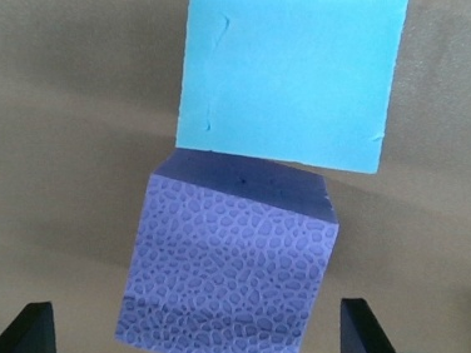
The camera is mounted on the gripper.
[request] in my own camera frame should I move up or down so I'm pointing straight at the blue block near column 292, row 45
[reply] Up.
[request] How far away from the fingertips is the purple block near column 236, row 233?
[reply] 34 millimeters.
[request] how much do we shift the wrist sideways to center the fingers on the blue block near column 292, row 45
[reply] Right: 29 millimeters.
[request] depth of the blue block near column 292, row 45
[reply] 139 millimeters.
